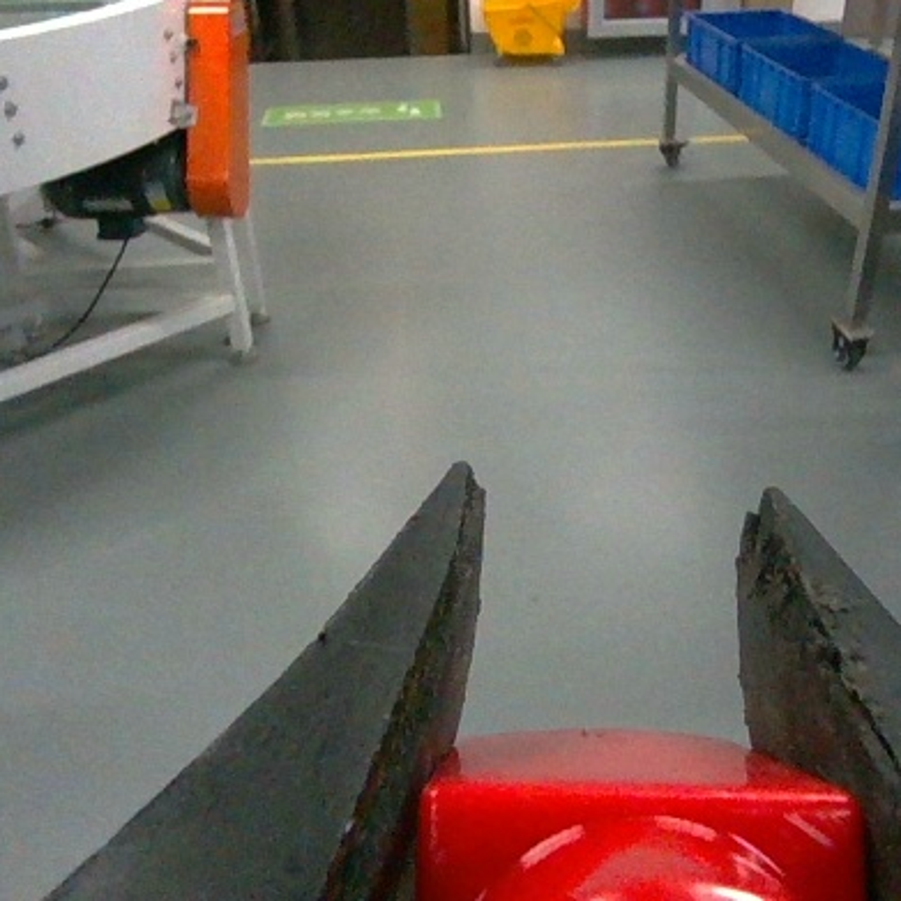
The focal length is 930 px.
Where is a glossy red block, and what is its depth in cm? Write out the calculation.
Pixel: (639, 826)
Edge pixels: (420, 814), (860, 814)
Apparent size = 860 - 420 = 440 px
Actual size ~ 3.2 cm
Depth = focal length * actual size / apparent size = 930 * 3.2 / 440 = 6.8 cm
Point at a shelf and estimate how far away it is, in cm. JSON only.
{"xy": [895, 91], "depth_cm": 178.8}
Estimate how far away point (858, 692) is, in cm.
6.9
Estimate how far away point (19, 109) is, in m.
1.437
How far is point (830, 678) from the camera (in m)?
0.073
